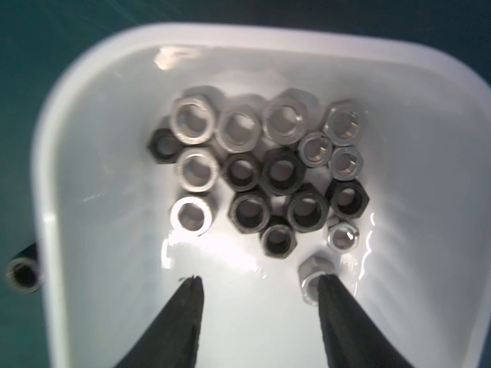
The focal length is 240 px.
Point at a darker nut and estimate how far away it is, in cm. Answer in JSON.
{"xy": [346, 194], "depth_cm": 14.1}
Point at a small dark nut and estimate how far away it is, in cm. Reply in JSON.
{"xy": [282, 176], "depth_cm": 13.9}
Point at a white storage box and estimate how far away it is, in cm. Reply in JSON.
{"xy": [422, 273], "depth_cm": 13.1}
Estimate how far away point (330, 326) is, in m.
0.08
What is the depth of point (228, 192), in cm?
14.4
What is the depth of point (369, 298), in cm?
15.7
